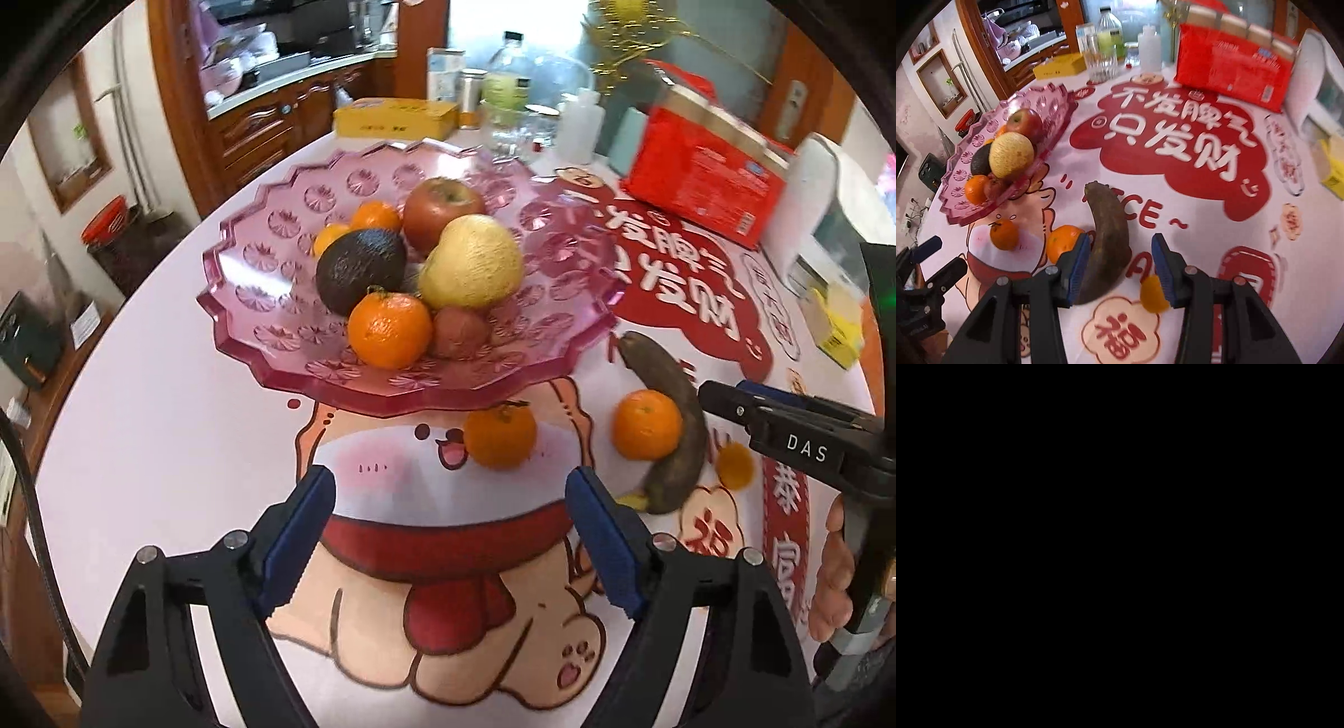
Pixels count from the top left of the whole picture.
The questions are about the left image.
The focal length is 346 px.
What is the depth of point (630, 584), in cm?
6.4
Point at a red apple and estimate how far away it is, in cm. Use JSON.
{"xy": [443, 211], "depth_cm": 22.4}
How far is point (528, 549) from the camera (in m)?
0.168
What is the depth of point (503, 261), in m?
0.187
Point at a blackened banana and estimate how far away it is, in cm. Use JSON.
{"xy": [688, 452], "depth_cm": 17.2}
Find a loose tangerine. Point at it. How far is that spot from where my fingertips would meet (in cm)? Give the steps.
Where the fingertips would meet: at (445, 470), depth ≈ 13.1 cm
Loose tangerine: at (501, 435), depth ≈ 17.0 cm
Forward = object depth - fingertip depth = 17.0 - 13.1 = 3.9 cm
Right of the fingertips ≈ 2.8 cm
Down from the fingertips ≈ -0.7 cm
Distance = sqrt(forward^2 + right^2 + down^2) = sqrt(3.9^2 + 2.8^2 + (-0.7)^2) = 4.9 cm
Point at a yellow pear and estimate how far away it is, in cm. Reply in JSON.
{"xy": [474, 263], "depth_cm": 18.3}
